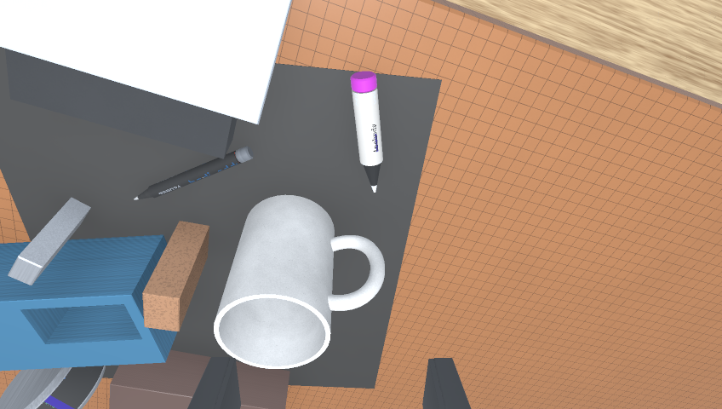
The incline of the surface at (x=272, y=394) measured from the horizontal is 90°.
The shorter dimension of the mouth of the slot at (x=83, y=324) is 3.7 centimeters.
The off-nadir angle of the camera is 35°.
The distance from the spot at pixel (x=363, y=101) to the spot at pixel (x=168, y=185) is 15.0 centimeters.
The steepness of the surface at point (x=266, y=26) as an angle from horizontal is 27°.
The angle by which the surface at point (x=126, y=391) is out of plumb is 89°.
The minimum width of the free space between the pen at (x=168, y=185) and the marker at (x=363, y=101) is 7.2 centimeters.
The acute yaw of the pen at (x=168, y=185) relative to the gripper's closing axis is 25°.
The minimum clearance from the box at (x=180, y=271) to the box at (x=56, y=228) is 6.3 centimeters.
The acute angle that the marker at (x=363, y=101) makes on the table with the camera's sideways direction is 84°.
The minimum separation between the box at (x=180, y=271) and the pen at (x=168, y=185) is 2.6 centimeters.
